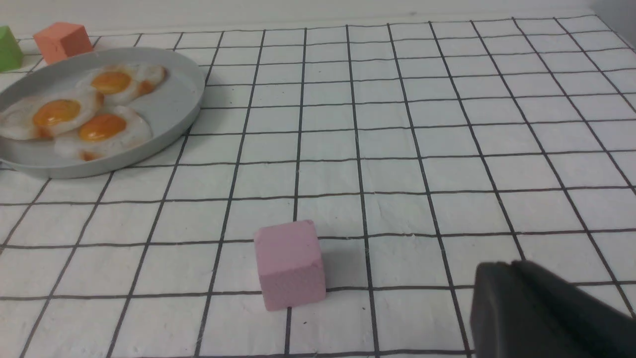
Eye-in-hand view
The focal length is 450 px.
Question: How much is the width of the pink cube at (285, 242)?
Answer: 0.034 m

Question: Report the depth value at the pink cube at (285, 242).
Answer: 0.249 m

